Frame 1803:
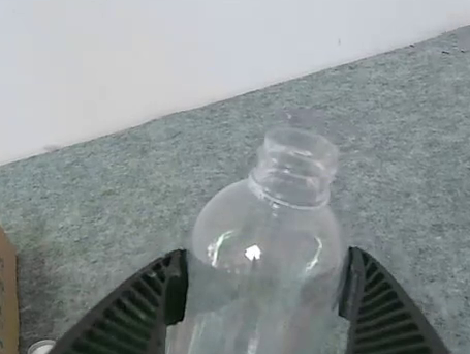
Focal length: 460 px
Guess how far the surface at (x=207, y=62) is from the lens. Around 481 mm.
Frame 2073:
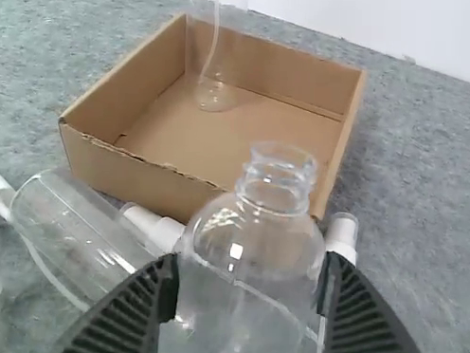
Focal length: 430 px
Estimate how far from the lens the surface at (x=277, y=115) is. Close to 350 mm.
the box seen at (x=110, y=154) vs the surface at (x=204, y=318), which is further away Probably the box seen at (x=110, y=154).
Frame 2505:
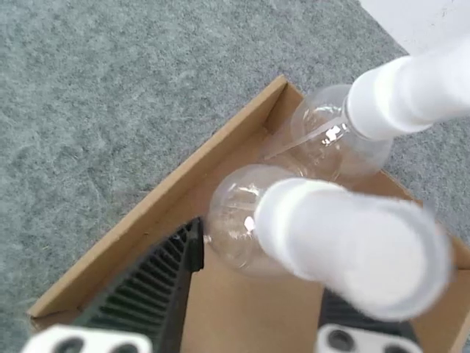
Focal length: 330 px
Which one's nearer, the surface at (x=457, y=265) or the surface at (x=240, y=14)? Going with the surface at (x=457, y=265).
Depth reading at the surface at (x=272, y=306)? I'd estimate 215 mm.
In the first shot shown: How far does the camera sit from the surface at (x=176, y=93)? It's roughly 488 mm from the lens.
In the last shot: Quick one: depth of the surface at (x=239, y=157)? Approximately 242 mm.
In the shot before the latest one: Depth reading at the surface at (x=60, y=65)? 358 mm from the camera.
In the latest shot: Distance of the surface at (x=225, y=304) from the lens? That's 209 mm.
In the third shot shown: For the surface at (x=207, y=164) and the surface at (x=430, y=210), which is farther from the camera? The surface at (x=430, y=210) is more distant.
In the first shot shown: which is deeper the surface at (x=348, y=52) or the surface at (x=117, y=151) The surface at (x=348, y=52) sits farther back.
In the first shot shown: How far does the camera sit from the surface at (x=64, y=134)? Approximately 474 mm.
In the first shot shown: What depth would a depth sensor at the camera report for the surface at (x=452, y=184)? I'd estimate 355 mm.
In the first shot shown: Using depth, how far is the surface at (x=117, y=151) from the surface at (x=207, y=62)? Roughly 129 mm.
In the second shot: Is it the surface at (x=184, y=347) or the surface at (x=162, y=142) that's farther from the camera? The surface at (x=162, y=142) is deeper.
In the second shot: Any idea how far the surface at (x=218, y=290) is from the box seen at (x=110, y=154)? My estimate is 143 mm.
